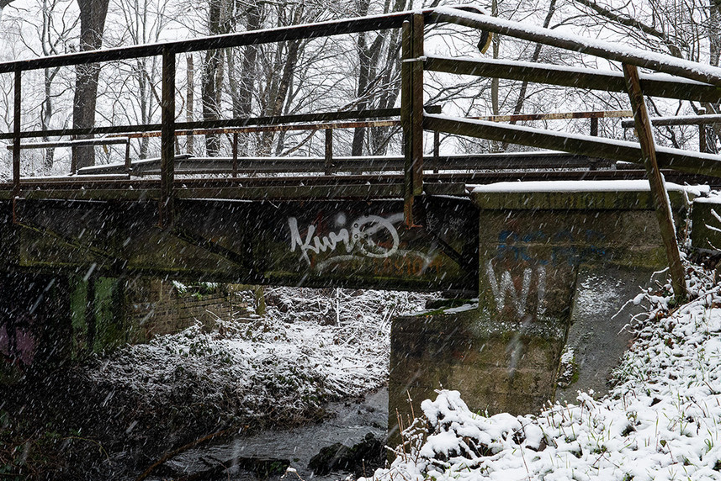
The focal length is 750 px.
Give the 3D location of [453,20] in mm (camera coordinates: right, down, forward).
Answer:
(653, -1606, 5606)

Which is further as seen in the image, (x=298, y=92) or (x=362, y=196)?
(x=298, y=92)

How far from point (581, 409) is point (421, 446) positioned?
0.93m

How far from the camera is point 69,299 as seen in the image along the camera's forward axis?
12.4 meters

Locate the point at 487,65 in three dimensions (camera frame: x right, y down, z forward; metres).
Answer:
(0.87, -1.23, 5.42)

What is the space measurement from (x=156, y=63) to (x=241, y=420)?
15751mm

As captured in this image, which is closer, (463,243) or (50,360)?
(463,243)

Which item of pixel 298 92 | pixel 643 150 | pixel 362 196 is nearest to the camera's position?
pixel 643 150

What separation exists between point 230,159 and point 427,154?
392 cm

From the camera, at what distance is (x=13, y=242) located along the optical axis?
8.31 metres

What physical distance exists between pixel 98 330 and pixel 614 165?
29.4 ft

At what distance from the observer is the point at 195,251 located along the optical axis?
7416mm

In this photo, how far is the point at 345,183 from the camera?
671 cm

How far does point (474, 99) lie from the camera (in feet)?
69.9

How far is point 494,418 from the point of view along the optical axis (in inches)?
170

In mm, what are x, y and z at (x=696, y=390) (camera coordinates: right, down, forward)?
(1659, 755, 4064)

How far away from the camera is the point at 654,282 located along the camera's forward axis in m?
5.28

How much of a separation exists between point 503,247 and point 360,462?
16.3ft

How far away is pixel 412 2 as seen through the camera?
756 inches

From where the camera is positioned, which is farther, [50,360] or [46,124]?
[46,124]

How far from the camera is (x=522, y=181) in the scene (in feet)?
22.5

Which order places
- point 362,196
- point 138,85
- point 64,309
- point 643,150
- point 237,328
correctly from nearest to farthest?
point 643,150, point 362,196, point 64,309, point 237,328, point 138,85

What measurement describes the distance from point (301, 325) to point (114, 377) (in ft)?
18.3
